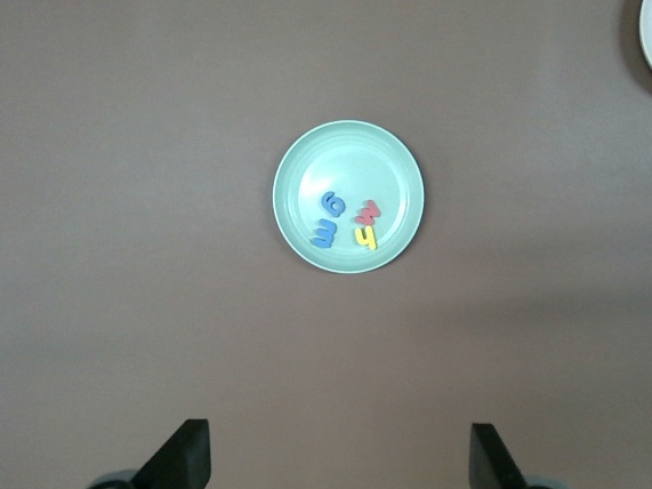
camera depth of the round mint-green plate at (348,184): 597 millimetres
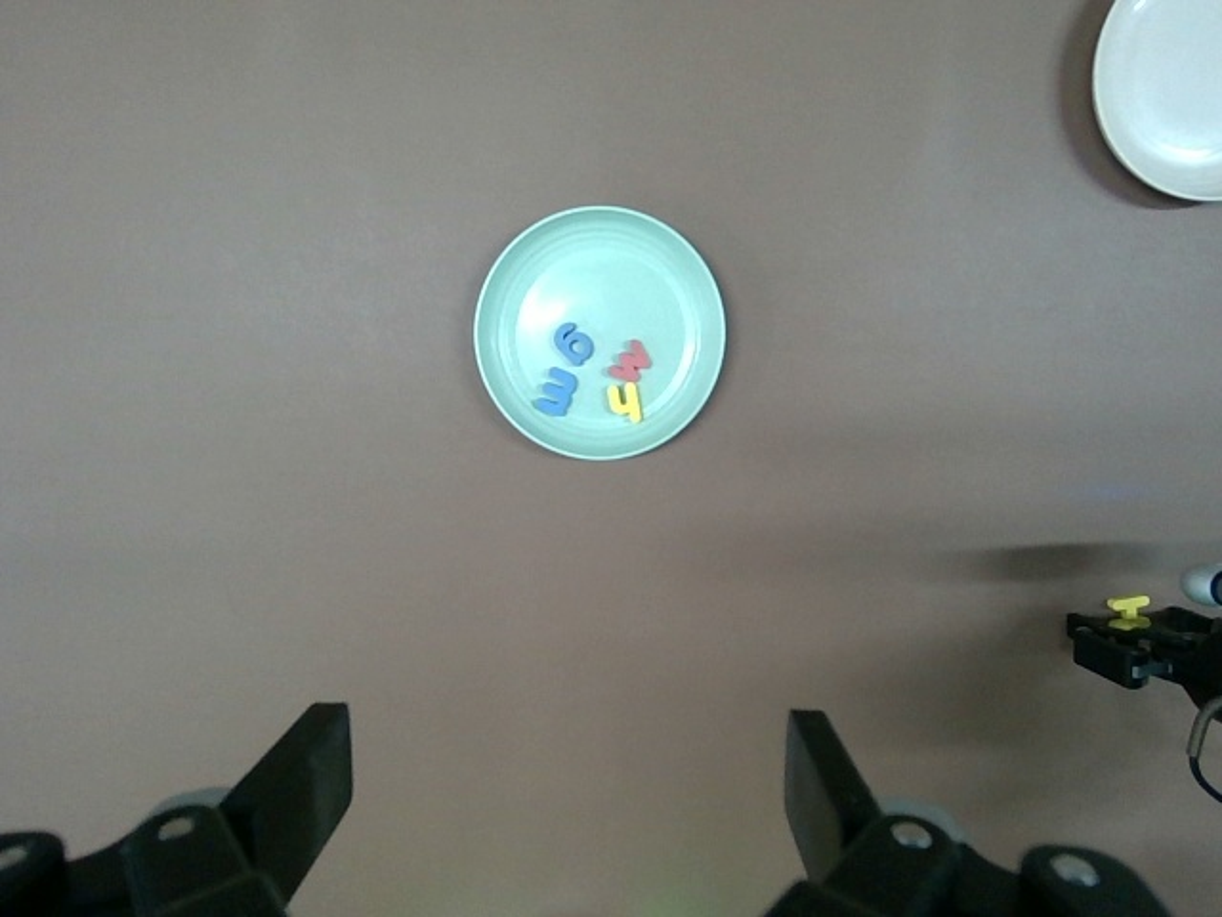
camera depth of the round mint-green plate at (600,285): 598 millimetres
